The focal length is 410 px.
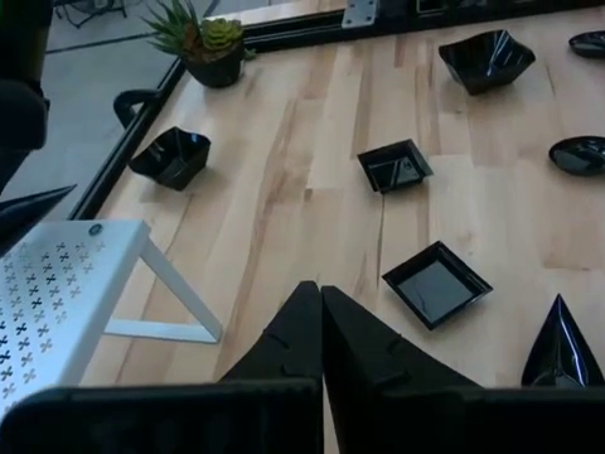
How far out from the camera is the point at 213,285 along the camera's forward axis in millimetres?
401

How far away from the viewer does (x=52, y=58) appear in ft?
10.606

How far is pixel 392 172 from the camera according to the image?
16.99 inches

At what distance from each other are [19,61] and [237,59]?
17.40 inches

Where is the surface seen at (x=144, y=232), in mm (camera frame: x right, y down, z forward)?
(-101, 4, 256)

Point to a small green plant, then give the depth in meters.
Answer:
(201, 37), 0.596 meters

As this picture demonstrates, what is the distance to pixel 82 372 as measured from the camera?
204 mm

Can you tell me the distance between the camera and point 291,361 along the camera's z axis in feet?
0.213

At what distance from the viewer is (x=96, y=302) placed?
218mm

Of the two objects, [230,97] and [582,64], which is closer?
[582,64]

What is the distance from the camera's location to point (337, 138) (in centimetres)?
50.4

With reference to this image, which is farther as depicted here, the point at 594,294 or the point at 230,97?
the point at 230,97

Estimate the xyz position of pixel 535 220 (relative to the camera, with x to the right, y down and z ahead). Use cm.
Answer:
(20.8, -0.6, 37.2)

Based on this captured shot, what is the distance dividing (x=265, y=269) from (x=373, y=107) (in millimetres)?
263

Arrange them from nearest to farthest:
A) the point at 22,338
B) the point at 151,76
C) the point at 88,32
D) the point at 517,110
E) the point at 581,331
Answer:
the point at 22,338 → the point at 581,331 → the point at 517,110 → the point at 151,76 → the point at 88,32

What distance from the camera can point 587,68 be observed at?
0.484 metres

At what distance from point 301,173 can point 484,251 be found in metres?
0.215

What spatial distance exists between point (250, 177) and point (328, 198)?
109 mm
